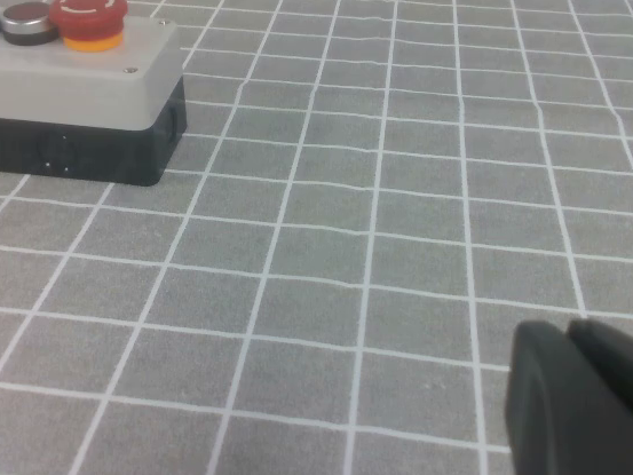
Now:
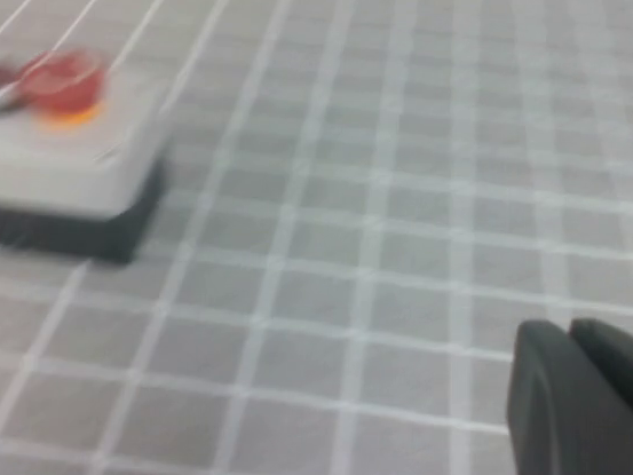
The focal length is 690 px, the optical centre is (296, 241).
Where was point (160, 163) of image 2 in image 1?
[179, 95]
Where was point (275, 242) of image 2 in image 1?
[286, 162]
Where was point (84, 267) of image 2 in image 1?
[114, 184]
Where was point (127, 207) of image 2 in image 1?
[152, 124]
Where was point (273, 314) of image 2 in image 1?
[286, 216]
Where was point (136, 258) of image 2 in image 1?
[161, 180]
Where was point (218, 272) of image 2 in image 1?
[234, 187]
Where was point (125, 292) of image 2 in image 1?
[151, 203]
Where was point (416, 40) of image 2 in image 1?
[411, 6]
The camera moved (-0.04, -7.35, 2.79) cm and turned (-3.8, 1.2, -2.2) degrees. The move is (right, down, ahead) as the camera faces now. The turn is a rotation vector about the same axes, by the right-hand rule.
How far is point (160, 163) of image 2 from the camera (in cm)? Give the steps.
In image 1: (179, 95)
Lens distortion: small
Corrected for the turn = (179, 95) rotated by (3.8, -1.2, 2.2) degrees = (169, 41)
Shift in y = 41 − 163 = -122 px
Pixels from centre = 41 − 241 = -200 px
Depth = (focal length × move down − pixels from centre × move ahead) / shift = (690 × (-7.35) − (-200) × 2.79) / (-122) = (-5071.5 − (-558)) / (-122) = -4513.5 / (-122) = 37.0 cm
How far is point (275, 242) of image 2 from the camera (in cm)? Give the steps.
In image 1: (286, 162)
Lens distortion: small
Corrected for the turn = (286, 162) rotated by (3.8, -1.2, 2.2) degrees = (275, 115)
Shift in y = 115 − 242 = -127 px
Pixels from centre = 115 − 241 = -126 px
Depth = (focal length × move down − pixels from centre × move ahead) / shift = (690 × (-7.35) − (-126) × 2.79) / (-127) = (-5071.5 − (-351.54)) / (-127) = -4719.96 / (-127) = 37.2 cm
